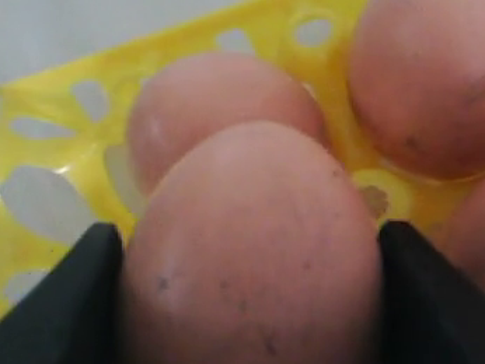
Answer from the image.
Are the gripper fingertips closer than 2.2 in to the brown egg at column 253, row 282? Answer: Yes
